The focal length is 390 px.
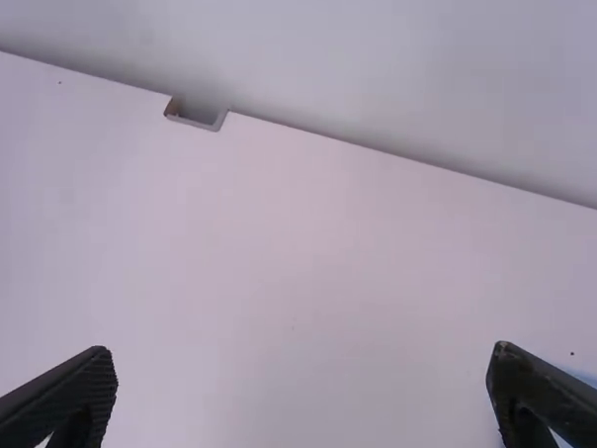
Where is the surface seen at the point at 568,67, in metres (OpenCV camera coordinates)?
(0.219, -0.127, 0.311)

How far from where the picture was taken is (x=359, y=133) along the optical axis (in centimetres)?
44.0

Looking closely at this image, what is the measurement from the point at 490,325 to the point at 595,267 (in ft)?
0.447

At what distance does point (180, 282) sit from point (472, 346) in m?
0.264

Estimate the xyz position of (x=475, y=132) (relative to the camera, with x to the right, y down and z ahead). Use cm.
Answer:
(18.1, -9.4, 39.5)

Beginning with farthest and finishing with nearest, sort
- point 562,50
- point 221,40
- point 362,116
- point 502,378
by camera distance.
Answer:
point 362,116 → point 221,40 → point 562,50 → point 502,378

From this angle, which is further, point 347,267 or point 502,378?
point 347,267

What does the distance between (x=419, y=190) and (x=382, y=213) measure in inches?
2.04

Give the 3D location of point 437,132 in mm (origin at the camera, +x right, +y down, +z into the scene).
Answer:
(146, -97, 408)

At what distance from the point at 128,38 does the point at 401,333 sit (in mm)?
405

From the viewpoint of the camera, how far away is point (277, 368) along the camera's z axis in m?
0.318

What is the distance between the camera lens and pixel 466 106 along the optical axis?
0.371 m

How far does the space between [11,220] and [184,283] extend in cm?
17.4

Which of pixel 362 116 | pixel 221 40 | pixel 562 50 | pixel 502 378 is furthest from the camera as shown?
pixel 362 116

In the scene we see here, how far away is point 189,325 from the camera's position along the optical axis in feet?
1.072

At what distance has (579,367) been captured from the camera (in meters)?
0.338

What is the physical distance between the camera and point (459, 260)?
1.227ft

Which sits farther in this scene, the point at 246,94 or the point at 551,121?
the point at 246,94

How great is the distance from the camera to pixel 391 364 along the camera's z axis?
0.327m

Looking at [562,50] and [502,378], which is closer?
[502,378]

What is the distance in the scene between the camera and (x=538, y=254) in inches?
15.12

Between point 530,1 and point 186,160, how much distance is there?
1.055 feet

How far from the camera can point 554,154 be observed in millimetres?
391
